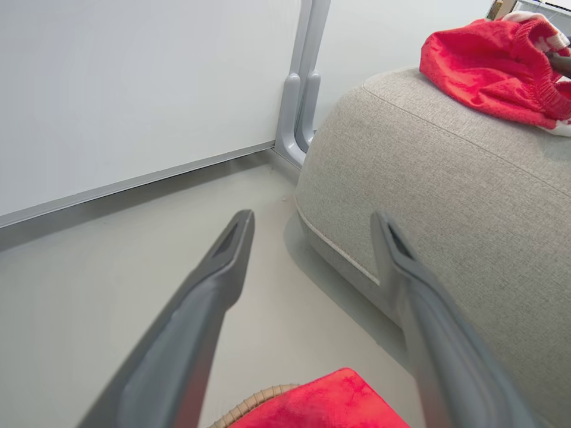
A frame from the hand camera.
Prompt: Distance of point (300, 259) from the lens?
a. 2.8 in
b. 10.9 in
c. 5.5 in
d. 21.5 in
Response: d

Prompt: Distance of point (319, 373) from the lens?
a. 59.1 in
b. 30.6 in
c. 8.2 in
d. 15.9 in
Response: d

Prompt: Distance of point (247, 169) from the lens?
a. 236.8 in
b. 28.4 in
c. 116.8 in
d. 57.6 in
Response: b

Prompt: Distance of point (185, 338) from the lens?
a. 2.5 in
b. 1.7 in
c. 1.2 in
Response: a

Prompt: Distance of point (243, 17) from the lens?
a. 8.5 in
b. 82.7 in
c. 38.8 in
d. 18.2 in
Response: d

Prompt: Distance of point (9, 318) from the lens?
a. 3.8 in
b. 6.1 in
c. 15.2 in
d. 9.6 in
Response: c

